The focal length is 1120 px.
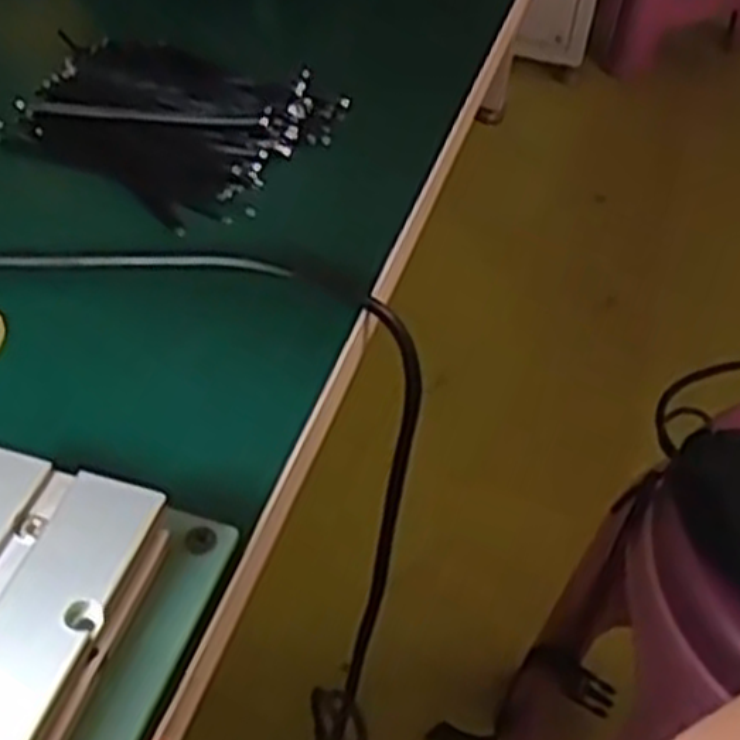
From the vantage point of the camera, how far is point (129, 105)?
1.455 ft

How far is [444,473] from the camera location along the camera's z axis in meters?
1.466

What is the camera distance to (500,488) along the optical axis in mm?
1477

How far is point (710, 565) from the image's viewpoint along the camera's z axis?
66.5cm

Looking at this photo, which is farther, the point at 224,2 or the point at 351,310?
the point at 224,2

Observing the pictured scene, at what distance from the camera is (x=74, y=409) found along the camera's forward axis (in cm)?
33.4

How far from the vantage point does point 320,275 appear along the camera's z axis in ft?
1.250

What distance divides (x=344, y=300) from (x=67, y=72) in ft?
0.585

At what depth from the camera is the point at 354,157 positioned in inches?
17.66

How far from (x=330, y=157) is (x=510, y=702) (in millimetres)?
686

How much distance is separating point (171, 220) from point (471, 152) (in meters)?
1.521

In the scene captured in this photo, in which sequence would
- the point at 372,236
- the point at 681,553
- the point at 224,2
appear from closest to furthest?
the point at 372,236 → the point at 224,2 → the point at 681,553

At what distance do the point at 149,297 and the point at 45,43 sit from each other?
0.340 meters

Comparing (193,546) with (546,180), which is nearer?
(193,546)

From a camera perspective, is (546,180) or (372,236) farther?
(546,180)

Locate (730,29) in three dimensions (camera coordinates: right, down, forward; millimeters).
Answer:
(703, -664, 2154)

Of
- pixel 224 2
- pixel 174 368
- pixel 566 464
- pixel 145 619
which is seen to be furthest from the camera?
pixel 566 464

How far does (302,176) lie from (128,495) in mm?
190

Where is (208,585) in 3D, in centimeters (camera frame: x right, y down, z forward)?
(-4.1, 5.5, 29.0)

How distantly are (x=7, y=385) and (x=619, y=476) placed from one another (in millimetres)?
1200

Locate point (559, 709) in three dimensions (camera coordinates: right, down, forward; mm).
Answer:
(159, 284, 957)

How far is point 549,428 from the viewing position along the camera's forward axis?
57.00 inches

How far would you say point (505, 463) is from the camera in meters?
1.466
